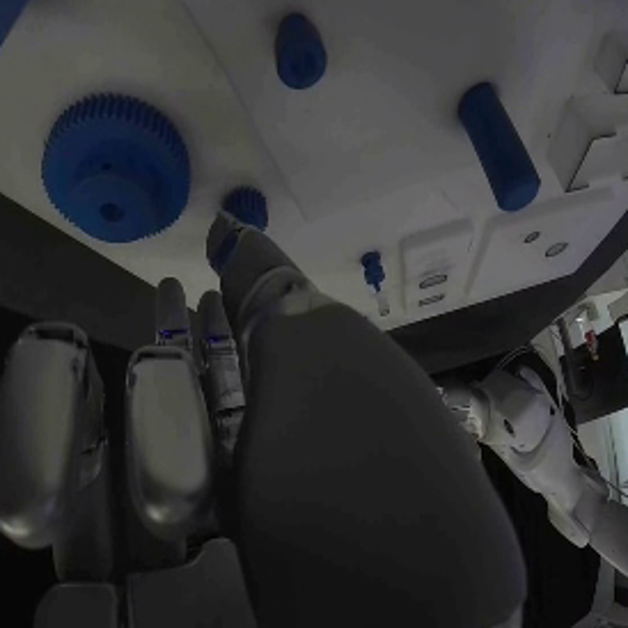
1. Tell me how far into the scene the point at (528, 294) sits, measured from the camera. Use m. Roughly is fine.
0.34 m
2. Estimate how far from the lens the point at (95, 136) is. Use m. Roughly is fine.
0.08 m
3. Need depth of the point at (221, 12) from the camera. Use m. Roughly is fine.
0.07 m
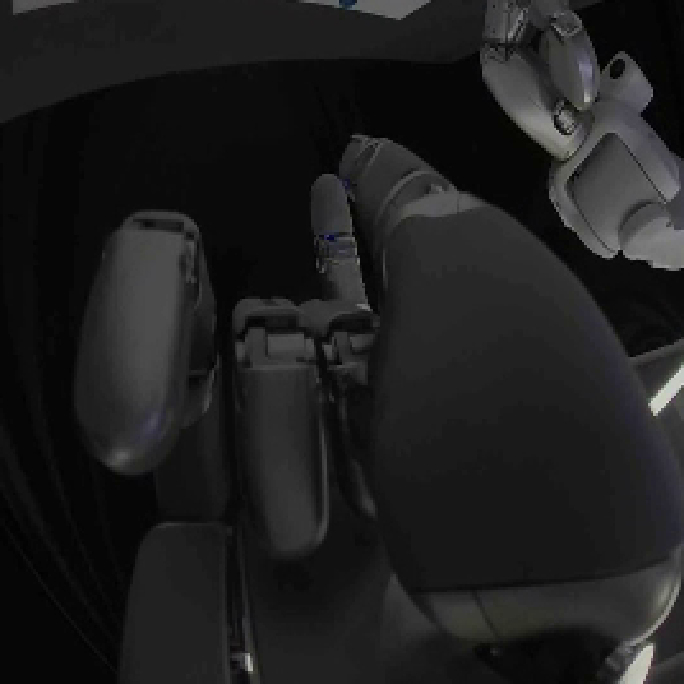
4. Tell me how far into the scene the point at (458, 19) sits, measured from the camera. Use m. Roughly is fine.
0.41 m
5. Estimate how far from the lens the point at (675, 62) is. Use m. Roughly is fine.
0.66 m
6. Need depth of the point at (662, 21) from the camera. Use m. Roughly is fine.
0.62 m
